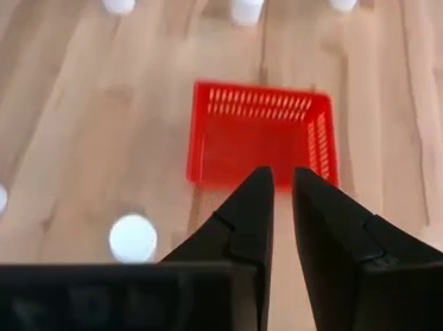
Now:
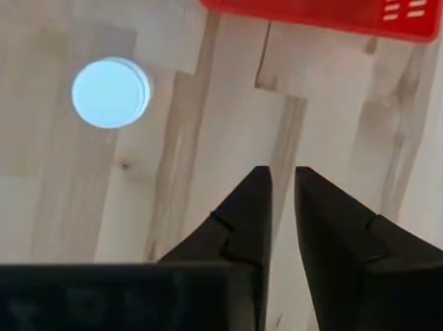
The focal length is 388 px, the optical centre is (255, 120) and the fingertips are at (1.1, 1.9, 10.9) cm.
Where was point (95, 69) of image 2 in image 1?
[124, 222]
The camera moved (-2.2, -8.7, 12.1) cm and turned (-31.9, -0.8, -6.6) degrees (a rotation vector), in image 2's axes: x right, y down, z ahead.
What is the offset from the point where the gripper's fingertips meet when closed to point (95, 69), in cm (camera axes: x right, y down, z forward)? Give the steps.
Match in image 1: (124, 222)
Lens distortion: small
Corrected for the turn = (124, 222) rotated by (31.9, 0.8, 6.6) degrees = (129, -16)
Shift in y = -16 − 69 = -85 px
Pixels from centre = -16 − 120 = -136 px
Depth = (focal length × move down − pixels from centre × move ahead) / shift = (388 × (-8.7) − (-136) × 12.1) / (-85) = (-3375.6 − (-1645.6)) / (-85) = -1730 / (-85) = 20.4 cm
Right of the camera = (x − centre x) × depth / focal length = (95 − 255) × 20.4 / 388 = -8.4 cm
Down from the camera = (y − centre y) × depth / focal length = (69 − 120) × 20.4 / 388 = -2.7 cm
Offset = (right, down, depth) − fingertips = (-8.4, -2.7, 20.4) − (1.1, 1.9, 10.9) = (-9.5, -4.6, 9.5) cm
Would closing now pinch that exact spot? no
